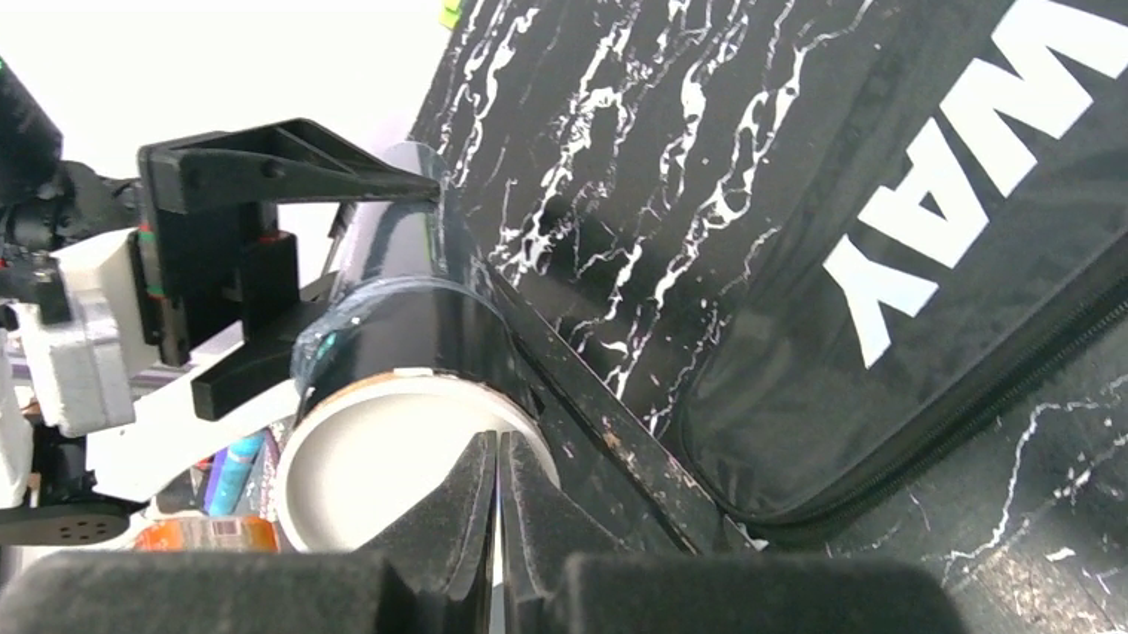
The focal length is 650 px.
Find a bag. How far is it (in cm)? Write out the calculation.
Location: (942, 275)
Opposite edges: (807, 189), (1080, 346)
Apparent size = sqrt((1080 - 807)^2 + (346 - 189)^2) = 315 px
Real size: about 13.1 cm
Distance from the camera = focal length * real size / apparent size = 650 * 13.1 / 315 = 27.0 cm
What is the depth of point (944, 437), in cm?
26.0
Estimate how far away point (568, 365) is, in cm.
45.1
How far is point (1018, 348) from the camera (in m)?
0.24
